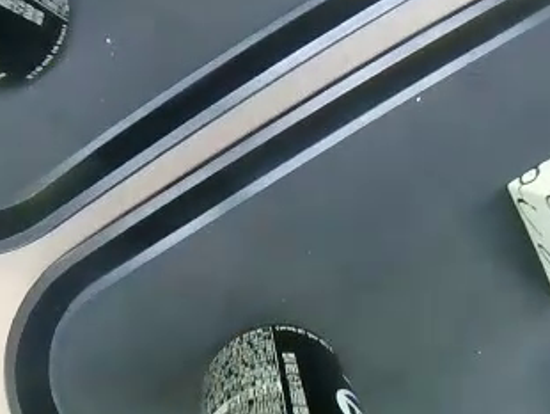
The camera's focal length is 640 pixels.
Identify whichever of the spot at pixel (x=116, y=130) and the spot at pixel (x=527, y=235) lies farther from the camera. spot at pixel (x=527, y=235)
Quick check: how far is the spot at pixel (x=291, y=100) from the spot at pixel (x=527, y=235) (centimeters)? 10.6
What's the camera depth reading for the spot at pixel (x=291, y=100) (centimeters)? 21.8
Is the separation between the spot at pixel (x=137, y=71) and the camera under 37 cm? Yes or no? Yes.
